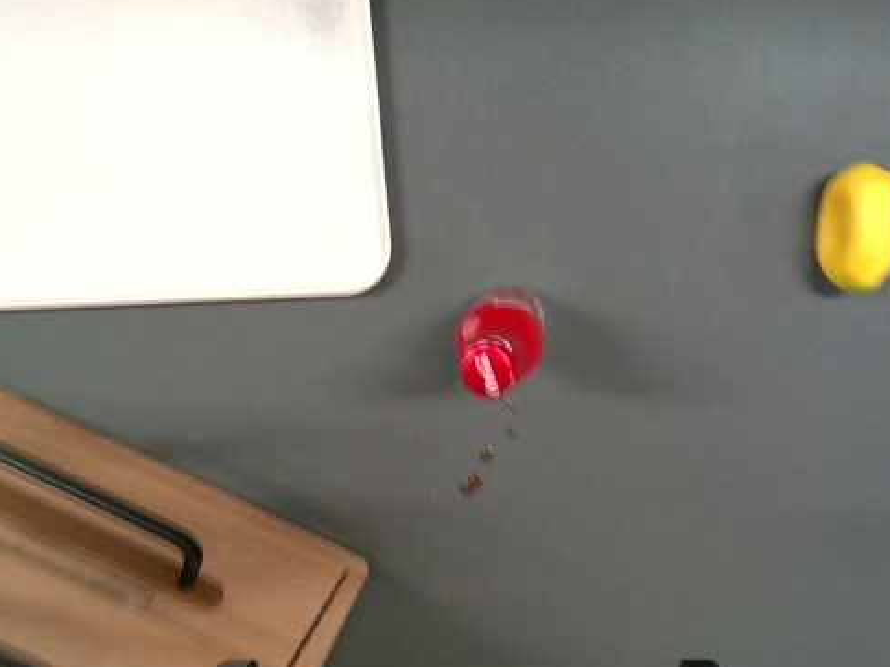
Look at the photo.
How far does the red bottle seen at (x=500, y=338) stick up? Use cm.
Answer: 18.3
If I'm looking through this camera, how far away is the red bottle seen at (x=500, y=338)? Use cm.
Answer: 36.5
